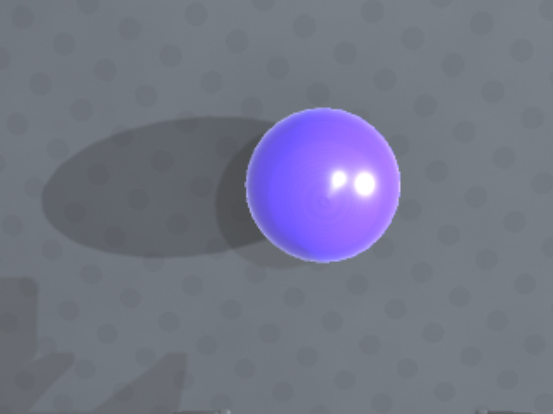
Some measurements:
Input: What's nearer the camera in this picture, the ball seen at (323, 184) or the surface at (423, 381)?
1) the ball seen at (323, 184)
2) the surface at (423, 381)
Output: 1
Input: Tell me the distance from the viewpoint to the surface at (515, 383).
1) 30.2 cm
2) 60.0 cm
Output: 1
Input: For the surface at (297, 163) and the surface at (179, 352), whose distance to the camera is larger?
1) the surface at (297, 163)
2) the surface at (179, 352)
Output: 2
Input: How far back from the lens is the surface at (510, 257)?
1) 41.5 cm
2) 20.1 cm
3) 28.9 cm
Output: 3
